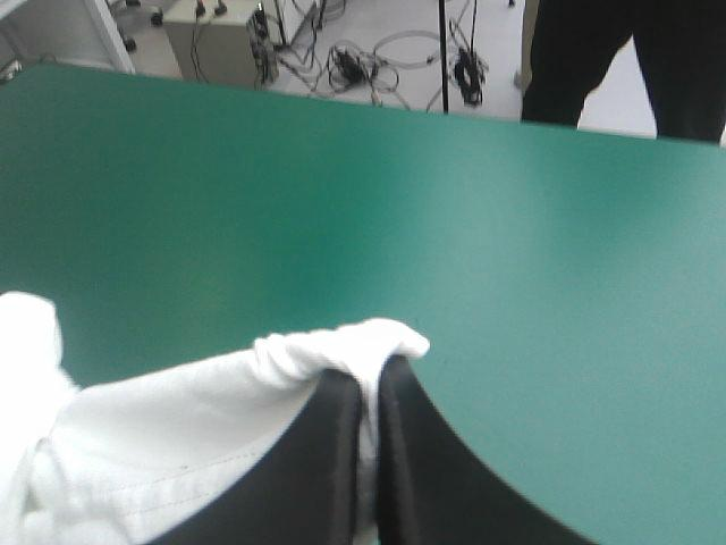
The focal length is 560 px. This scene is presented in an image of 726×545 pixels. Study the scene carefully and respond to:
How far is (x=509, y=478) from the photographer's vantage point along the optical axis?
18.23 inches

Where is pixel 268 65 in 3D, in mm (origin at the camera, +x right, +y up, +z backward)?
(-385, 745, -2318)

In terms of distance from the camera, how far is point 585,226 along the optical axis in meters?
0.63

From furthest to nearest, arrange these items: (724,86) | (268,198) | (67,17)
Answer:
(67,17), (724,86), (268,198)

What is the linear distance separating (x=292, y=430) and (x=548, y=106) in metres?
1.34

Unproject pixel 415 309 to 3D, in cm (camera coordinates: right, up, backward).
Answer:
(5.6, -6.5, -57.7)

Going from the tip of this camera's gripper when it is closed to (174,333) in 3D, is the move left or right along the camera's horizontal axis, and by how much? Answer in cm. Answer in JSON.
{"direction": "left", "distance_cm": 19.6}

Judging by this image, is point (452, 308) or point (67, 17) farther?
point (67, 17)

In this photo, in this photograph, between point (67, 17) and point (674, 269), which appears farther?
point (67, 17)

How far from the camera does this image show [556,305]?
56.5 centimetres

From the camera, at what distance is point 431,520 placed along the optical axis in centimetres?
6.3

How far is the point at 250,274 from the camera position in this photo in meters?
0.63

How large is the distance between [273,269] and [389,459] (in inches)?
21.91

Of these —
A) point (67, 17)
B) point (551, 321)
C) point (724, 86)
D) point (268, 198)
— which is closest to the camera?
point (551, 321)

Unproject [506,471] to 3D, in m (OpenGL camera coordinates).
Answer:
(0.120, -0.186, -0.467)

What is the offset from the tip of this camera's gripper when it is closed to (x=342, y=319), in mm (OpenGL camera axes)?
(-22, -44, -455)

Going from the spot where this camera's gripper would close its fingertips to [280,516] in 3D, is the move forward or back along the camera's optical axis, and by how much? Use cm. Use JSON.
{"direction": "back", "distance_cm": 5.9}

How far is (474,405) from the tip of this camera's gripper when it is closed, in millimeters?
412

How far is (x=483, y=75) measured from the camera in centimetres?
226.8

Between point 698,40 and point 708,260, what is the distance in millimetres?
609

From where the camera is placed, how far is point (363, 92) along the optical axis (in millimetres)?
2285

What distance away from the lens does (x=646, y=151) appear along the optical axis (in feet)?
2.28

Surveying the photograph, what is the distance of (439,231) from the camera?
644 millimetres

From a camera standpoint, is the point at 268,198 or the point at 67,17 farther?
the point at 67,17

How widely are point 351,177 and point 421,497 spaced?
25.94 inches

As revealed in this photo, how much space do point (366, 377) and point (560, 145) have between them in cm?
68.1

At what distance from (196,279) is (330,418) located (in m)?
0.57
